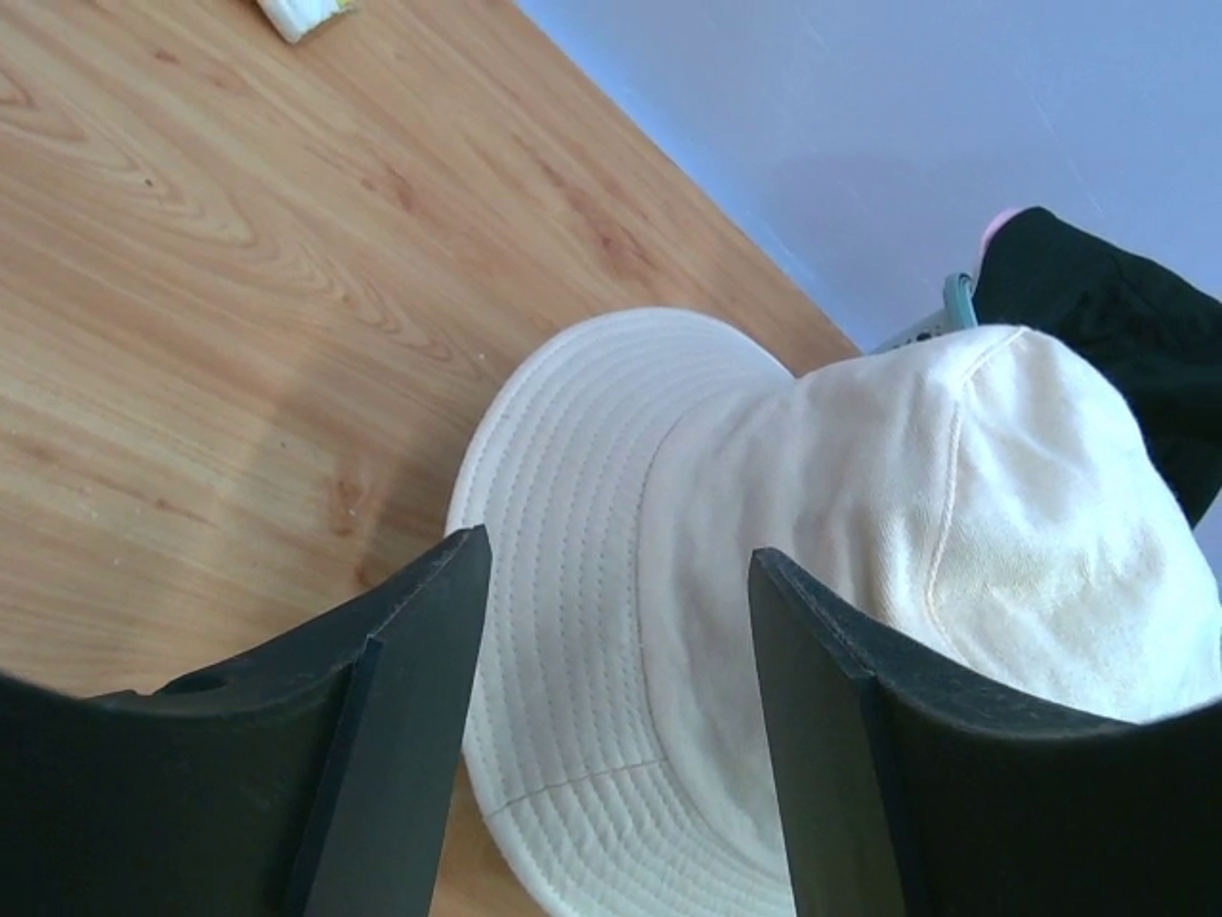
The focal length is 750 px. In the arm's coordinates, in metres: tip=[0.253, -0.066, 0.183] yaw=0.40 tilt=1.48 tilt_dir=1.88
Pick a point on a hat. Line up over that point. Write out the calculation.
Hat: at (961, 478)
Spot straight below the gripper: (272, 712)
Error right in the picture ≈ 0.064 m
Error up in the picture ≈ 0.027 m
Picture right, in the arm's axes = (cos(yaw), sin(yaw)) = (cos(0.40), sin(0.40)) = (0.921, 0.389)
Picture up, in the arm's axes = (-sin(yaw), cos(yaw)) = (-0.389, 0.921)
Move = error right × picture right + error up × picture up = 0.064 × (0.921, 0.389) + 0.027 × (-0.389, 0.921) = (0.048, 0.050) m
New position = tip + move = (0.253, -0.066) + (0.048, 0.050) = (0.301, -0.016) m
Length of the move = √(0.048² + 0.050²) = 0.069 m
Lined up to begin with (within 0.02 m)? 0.069 ≥ 0.02, so no
